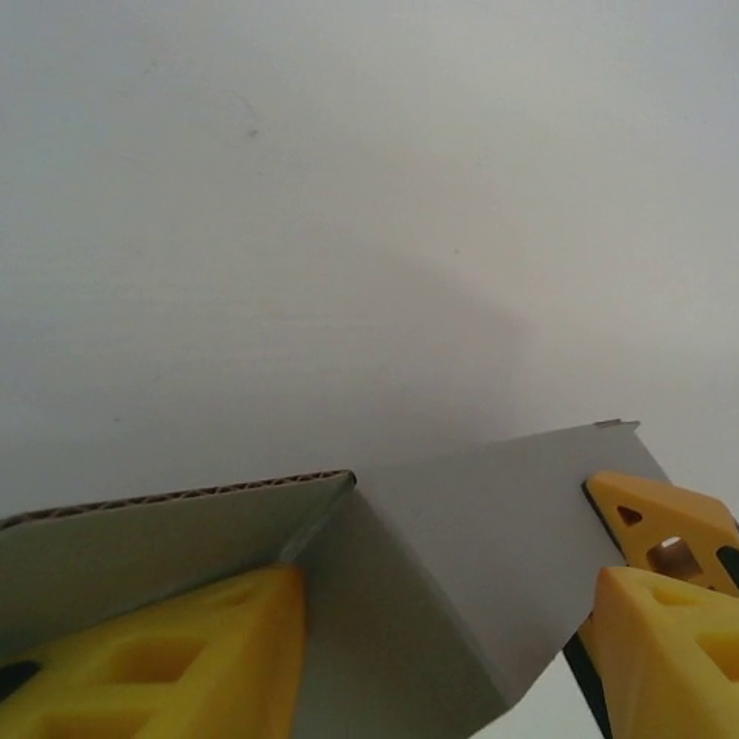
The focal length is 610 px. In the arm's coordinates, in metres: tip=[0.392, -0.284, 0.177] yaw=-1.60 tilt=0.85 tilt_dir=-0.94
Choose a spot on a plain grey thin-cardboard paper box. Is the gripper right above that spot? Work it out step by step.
Plain grey thin-cardboard paper box: at (451, 565)
Going straight down, the gripper lands at: (461, 593)
Error right in the picture: about 0.001 m
Error up in the picture: about 0.004 m
Picture right, in the arm's axes = (cos(yaw), sin(yaw)) = (cos(-1.60), sin(-1.60)) = (-0.029, -1.000)
Picture up, in the arm's axes = (-sin(yaw), cos(yaw)) = (1.000, -0.029)
Move = error right * picture right + error up * picture up = 0.001 * (-0.029, -1.000) + 0.004 * (1.000, -0.029) = (0.004, -0.001) m
Goal = tip + move = (0.392, -0.284) + (0.004, -0.001) = (0.396, -0.285) m
Length of the move = sqrt(0.004^2 + (-0.001)^2) = 0.004 m
Lined up (within 0.02 m)? 0.004 < 0.02, so yes
